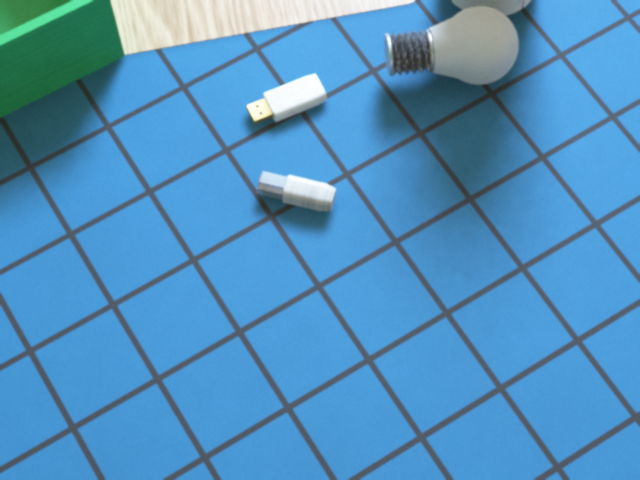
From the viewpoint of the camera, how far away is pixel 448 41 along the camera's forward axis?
2.435ft

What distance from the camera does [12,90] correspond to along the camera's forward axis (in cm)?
75.1

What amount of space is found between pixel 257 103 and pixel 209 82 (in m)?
0.036

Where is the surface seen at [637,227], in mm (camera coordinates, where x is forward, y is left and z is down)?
(732, -179, -7)

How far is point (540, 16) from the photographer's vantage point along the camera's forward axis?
0.794 metres

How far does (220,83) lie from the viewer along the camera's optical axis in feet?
2.545

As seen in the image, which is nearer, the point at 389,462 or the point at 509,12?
the point at 389,462

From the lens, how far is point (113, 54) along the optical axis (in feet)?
2.546

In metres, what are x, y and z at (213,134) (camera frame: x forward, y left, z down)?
(0.761, 0.063, -0.062)

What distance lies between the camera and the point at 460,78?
0.756 m

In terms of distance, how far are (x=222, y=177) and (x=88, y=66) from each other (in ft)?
0.356

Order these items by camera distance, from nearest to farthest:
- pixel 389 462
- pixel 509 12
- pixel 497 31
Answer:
pixel 389 462, pixel 497 31, pixel 509 12

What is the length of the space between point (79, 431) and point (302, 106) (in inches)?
8.94

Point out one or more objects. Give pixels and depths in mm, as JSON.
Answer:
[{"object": "bulb", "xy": [457, 47], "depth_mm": 741}]

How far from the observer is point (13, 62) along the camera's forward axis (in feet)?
2.397

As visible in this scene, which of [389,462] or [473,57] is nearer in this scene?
[389,462]

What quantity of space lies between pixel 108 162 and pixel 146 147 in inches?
0.93

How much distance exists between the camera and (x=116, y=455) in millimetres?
678
